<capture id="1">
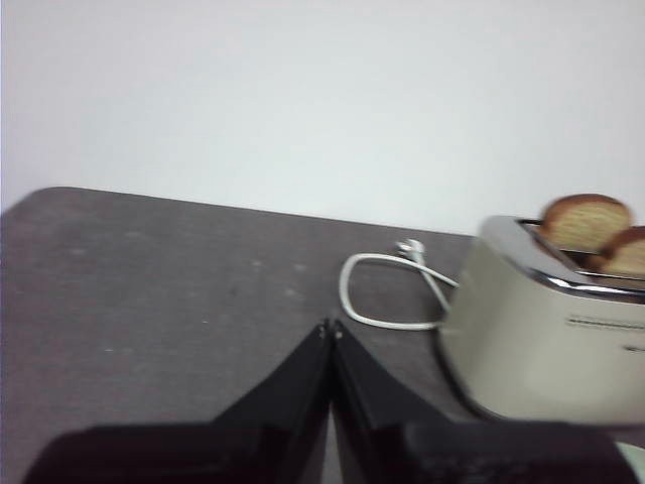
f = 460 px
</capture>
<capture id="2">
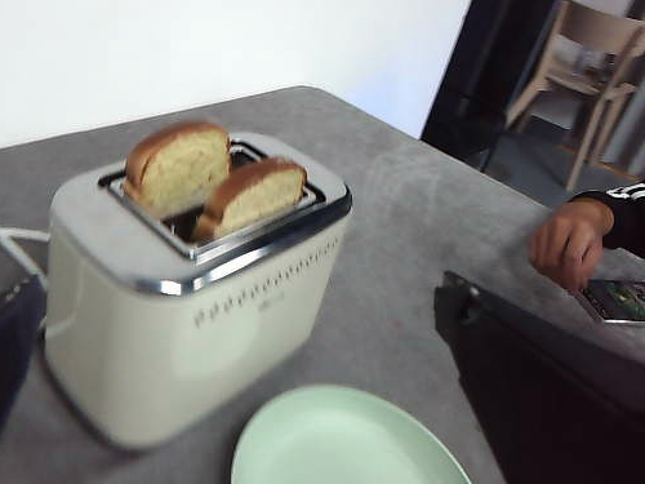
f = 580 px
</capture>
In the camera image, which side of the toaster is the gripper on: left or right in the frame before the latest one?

Left.

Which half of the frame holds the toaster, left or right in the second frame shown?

Left.

